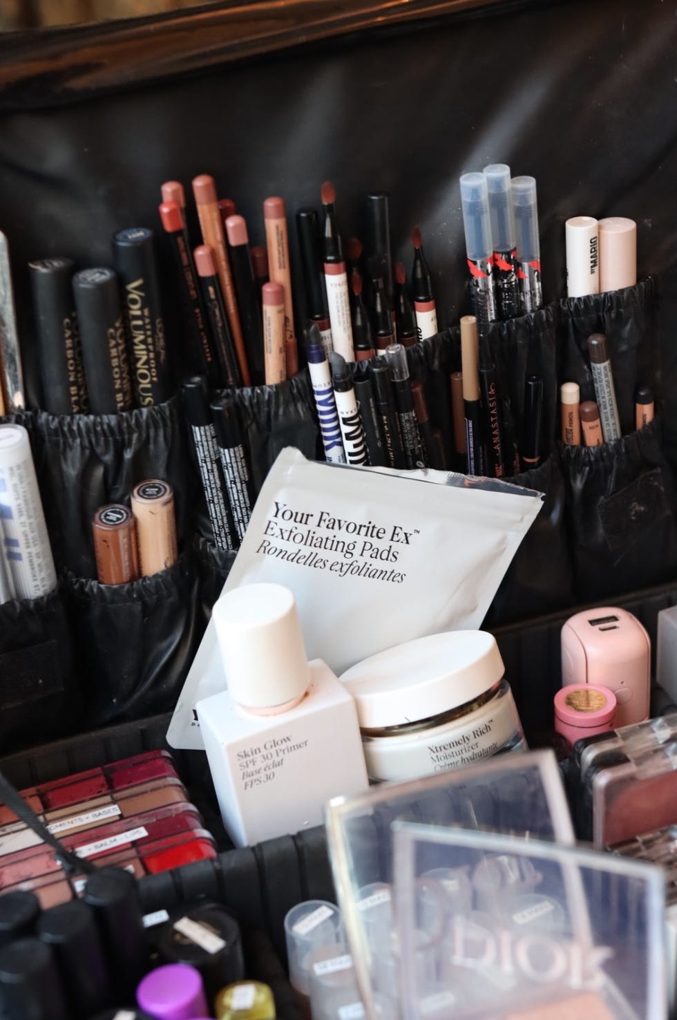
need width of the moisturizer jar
6.6 cm
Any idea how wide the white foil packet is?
10.1 cm
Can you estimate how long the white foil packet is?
16.7 cm
